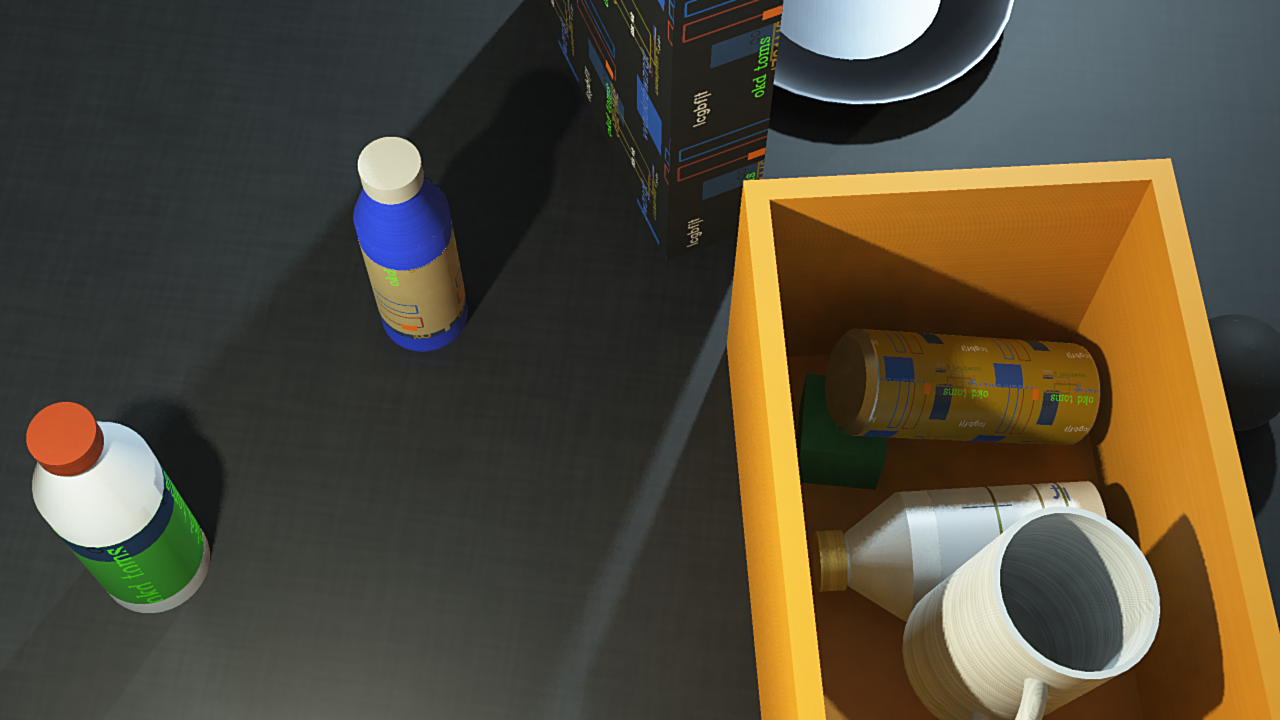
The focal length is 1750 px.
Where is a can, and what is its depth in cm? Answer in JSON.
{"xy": [961, 388], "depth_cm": 85.5}
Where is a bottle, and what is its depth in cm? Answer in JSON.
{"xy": [409, 247], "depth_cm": 86.1}
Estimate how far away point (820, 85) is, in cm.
101.8
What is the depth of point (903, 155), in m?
1.016
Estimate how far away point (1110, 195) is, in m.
0.820
